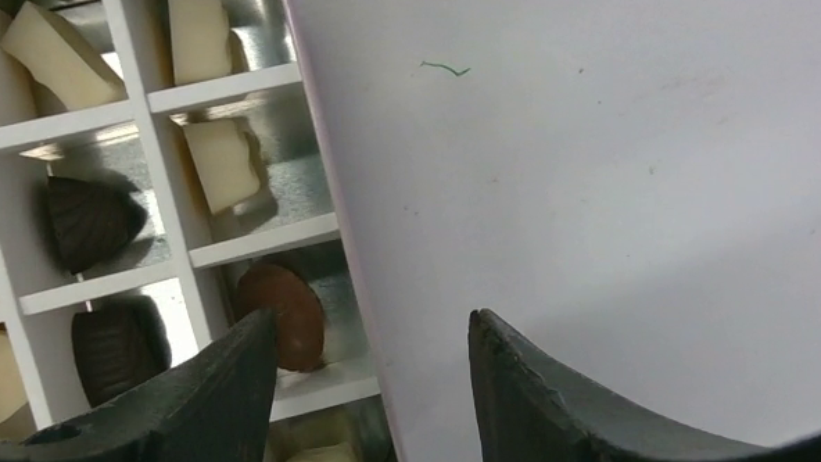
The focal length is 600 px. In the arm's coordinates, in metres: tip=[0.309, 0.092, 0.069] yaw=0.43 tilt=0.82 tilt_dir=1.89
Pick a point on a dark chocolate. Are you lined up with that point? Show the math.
Dark chocolate: pixel (96, 217)
Where the gripper would land if it went straight down: (366, 314)
Offset right in the image ≈ -0.077 m
Offset up in the image ≈ 0.026 m
Image right, in the arm's axes = (cos(yaw), sin(yaw)) = (cos(0.43), sin(0.43)) = (0.909, 0.417)
Image up, in the arm's axes = (-sin(yaw), cos(yaw)) = (-0.417, 0.909)
Move = offset right × image right + offset up × image up = -0.077 × (0.909, 0.417) + 0.026 × (-0.417, 0.909) = (-0.081, -0.008) m
New position = tip + move = (0.309, 0.092) + (-0.081, -0.008) = (0.228, 0.084) m
Distance to move = √((-0.081)² + (-0.008)²) = 0.081 m
Lined up (within 0.02 m)? 0.081 ≥ 0.02, so no
